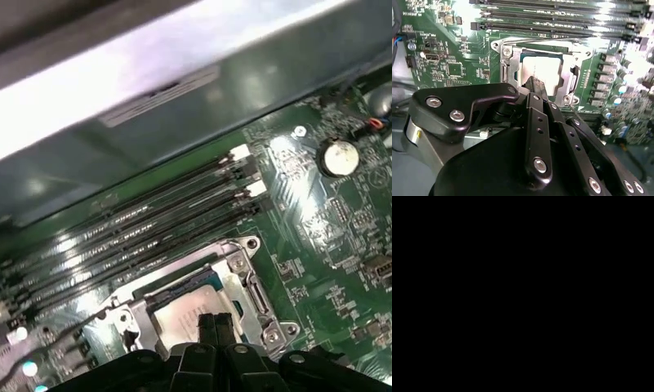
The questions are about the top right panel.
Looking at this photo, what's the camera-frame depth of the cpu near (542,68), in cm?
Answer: 16.7 centimeters
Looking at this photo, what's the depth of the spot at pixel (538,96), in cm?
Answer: 13.0 centimeters
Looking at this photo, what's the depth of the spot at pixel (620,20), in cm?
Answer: 14.7 centimeters
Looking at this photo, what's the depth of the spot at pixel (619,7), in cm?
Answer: 14.3 centimeters
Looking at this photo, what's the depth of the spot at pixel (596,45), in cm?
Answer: 16.2 centimeters
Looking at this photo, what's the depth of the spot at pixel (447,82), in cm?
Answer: 18.8 centimeters
